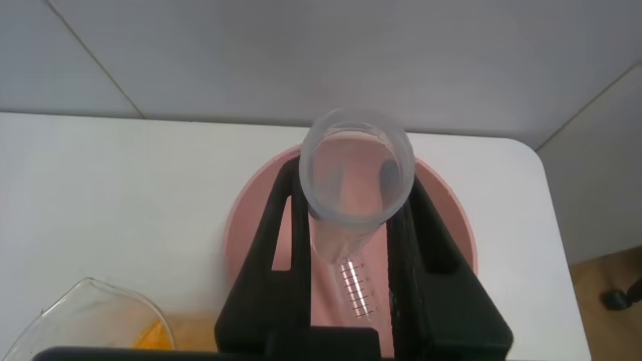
Range to point [566, 235]?
(a) 87.7 cm
(b) 57.9 cm
(c) 132.8 cm
(d) 38.3 cm
=> b
I need to know: is point [519, 269] over 50 cm from the camera?
(a) No
(b) Yes
=> a
Point [43, 234] or point [418, 210]: which one is nearer the camera?
(a) point [43, 234]
(b) point [418, 210]
=> b
does the camera sit more than 19 cm from point [61, 173]
(a) No
(b) Yes
=> b
Estimate how far point [43, 234] lies from point [418, 210] in the physical scene.
(a) 55.8 cm
(b) 32.0 cm
=> b
Work out how far point [250, 158] is from the camera's viewpoint.
(a) 82.7 cm
(b) 30.2 cm
(c) 49.9 cm
=> b
